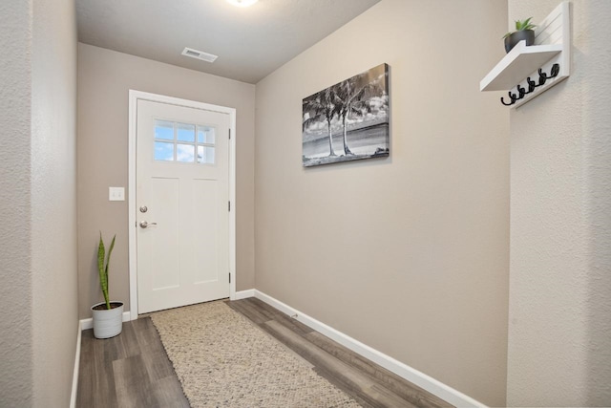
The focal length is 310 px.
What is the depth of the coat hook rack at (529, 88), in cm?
98.7
